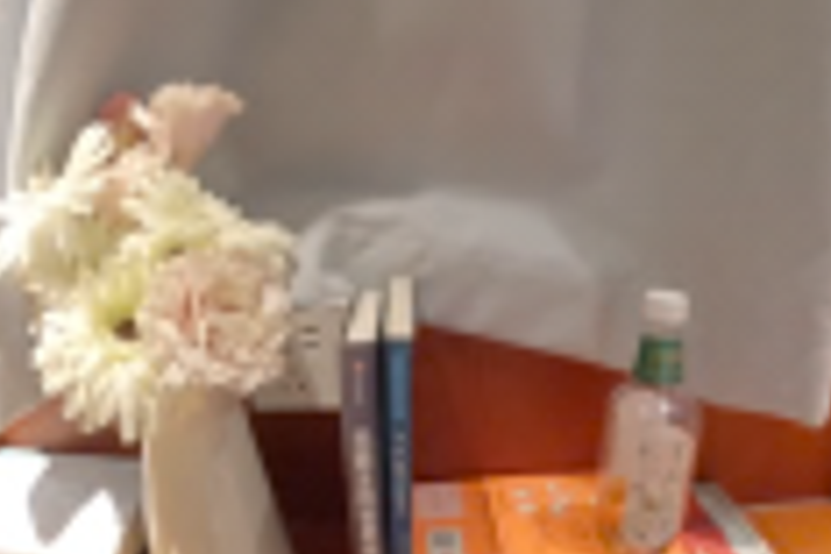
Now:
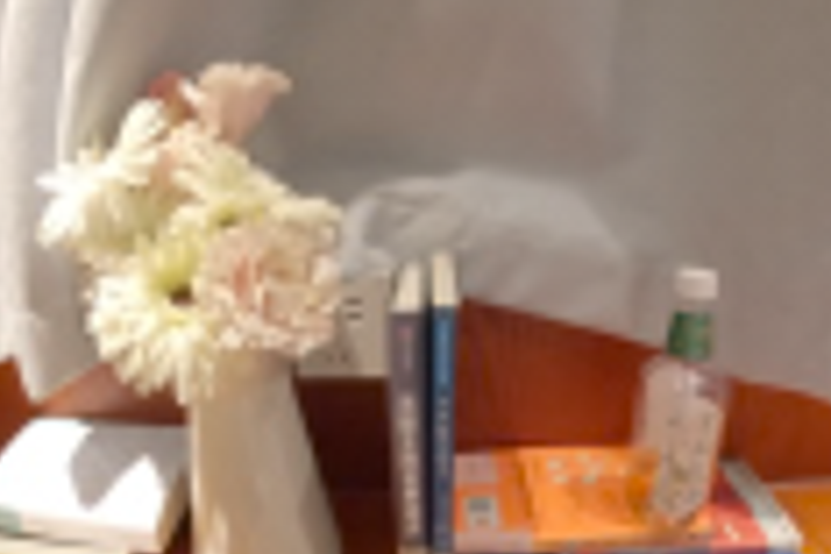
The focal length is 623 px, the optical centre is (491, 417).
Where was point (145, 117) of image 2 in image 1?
[95, 140]
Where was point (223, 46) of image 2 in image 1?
[177, 66]
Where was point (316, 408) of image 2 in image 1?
[272, 440]
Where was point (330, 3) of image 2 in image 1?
[286, 20]
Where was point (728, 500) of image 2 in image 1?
[701, 528]
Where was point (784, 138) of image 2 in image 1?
[756, 152]
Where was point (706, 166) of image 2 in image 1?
[674, 184]
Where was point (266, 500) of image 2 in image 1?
[222, 538]
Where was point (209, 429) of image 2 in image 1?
[161, 465]
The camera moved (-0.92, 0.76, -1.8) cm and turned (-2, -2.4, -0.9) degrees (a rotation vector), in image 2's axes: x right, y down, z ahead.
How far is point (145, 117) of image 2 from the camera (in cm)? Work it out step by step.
In image 1: (95, 140)
Lens distortion: too large to triangulate
Depth by eye ≈ 31.9 cm
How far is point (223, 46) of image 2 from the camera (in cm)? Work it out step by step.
In image 1: (177, 66)
Lens distortion: too large to triangulate
Depth by eye ≈ 39.8 cm
